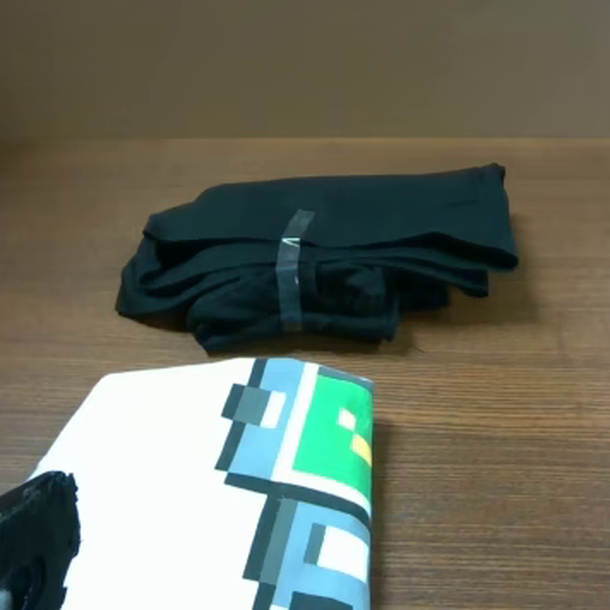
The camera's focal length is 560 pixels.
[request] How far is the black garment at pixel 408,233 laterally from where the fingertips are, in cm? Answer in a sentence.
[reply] In the left-right direction, the black garment at pixel 408,233 is displaced from the claw by 3.5 centimeters to the right.
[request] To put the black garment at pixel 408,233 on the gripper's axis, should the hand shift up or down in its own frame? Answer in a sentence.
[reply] To aim directly at the black garment at pixel 408,233, the end effector must shift, in its own frame, down.
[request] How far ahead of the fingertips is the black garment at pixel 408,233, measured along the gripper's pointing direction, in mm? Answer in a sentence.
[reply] The black garment at pixel 408,233 lies ahead of the gripper tips, along the gripper axis, by 258 millimeters.
